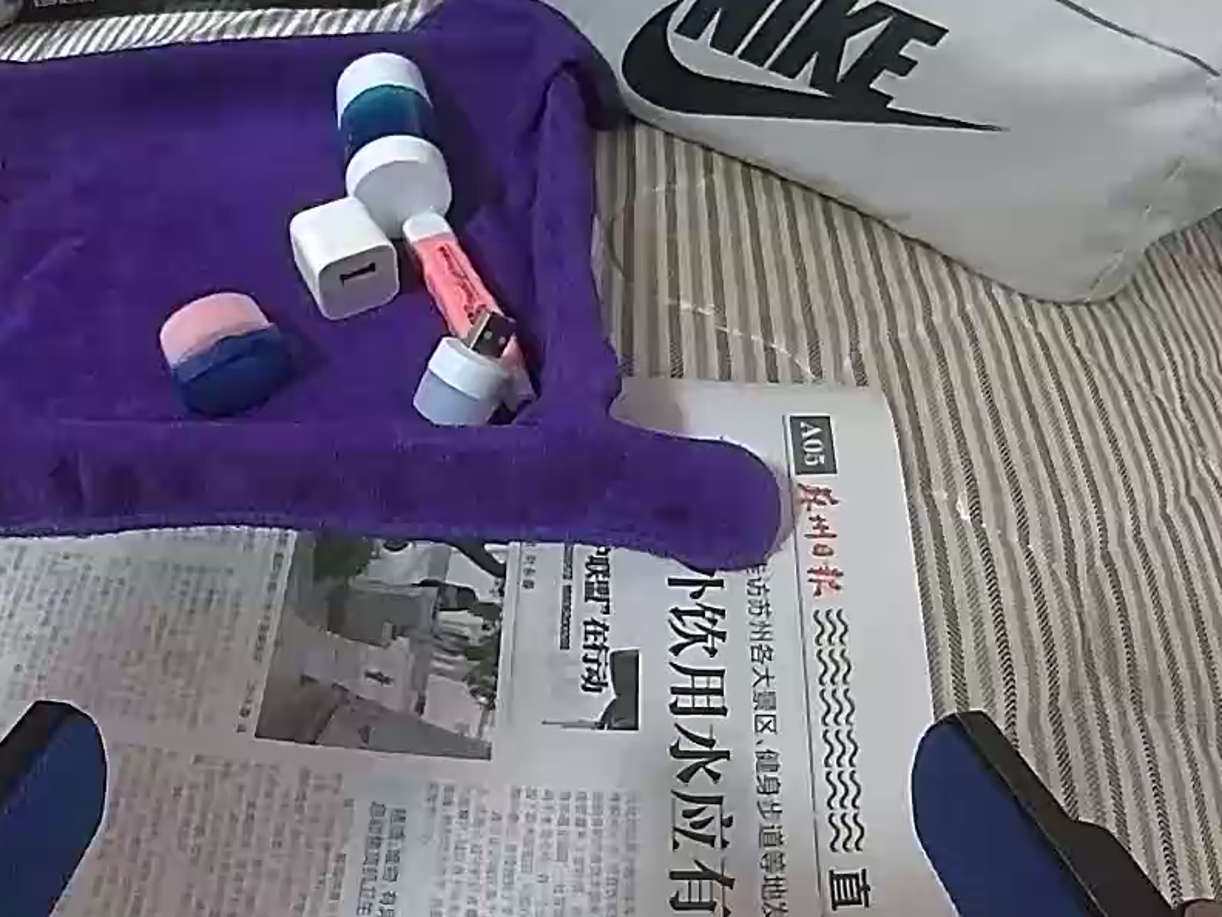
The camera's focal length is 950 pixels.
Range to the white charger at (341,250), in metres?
roughly 0.29 m

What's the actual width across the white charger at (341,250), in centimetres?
roughly 3 cm

